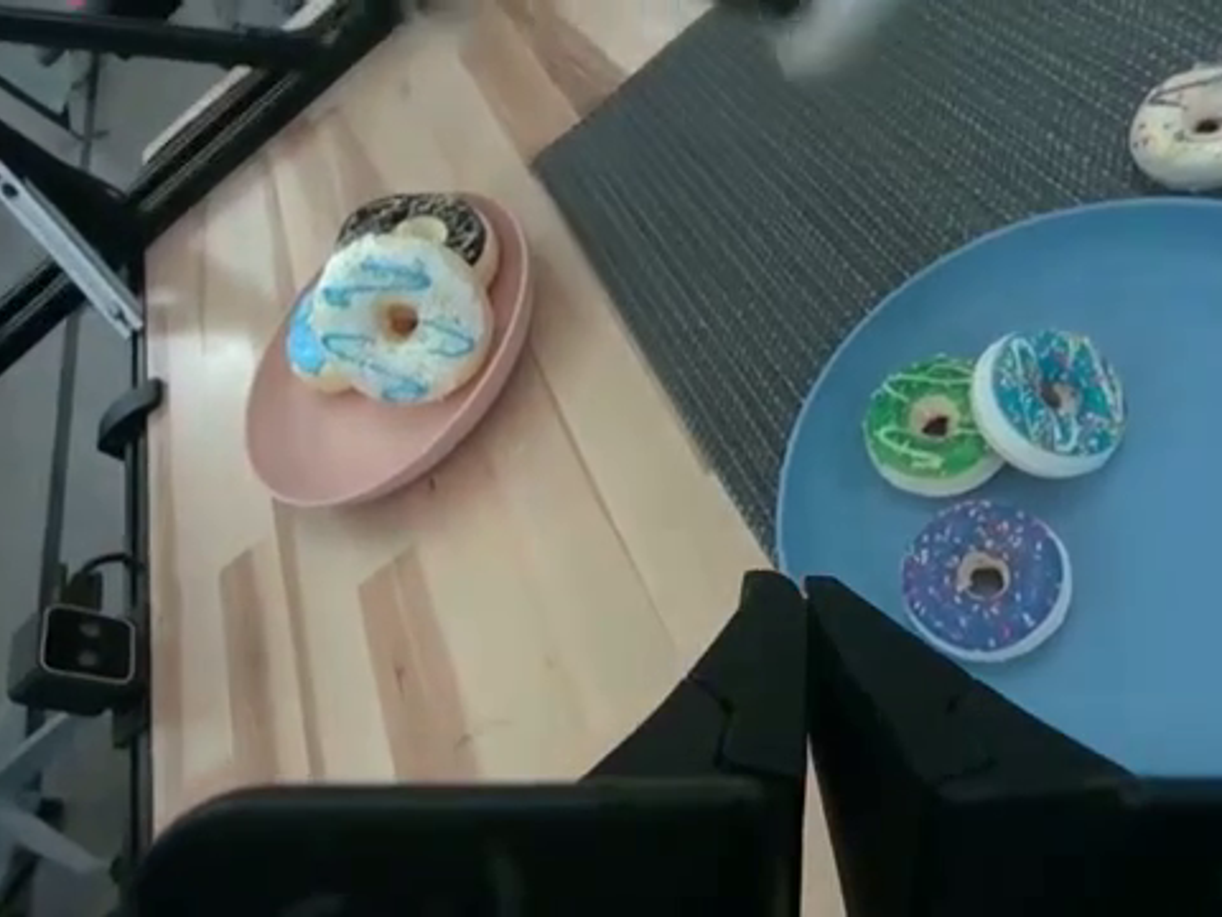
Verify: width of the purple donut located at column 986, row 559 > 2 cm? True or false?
true
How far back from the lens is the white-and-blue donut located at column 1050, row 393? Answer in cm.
25 cm
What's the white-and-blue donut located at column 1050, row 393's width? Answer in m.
0.05 m
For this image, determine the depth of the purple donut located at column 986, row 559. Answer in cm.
25 cm
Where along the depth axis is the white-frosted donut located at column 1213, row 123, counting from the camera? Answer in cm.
28 cm
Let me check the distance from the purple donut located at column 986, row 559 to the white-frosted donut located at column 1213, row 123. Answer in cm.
17 cm
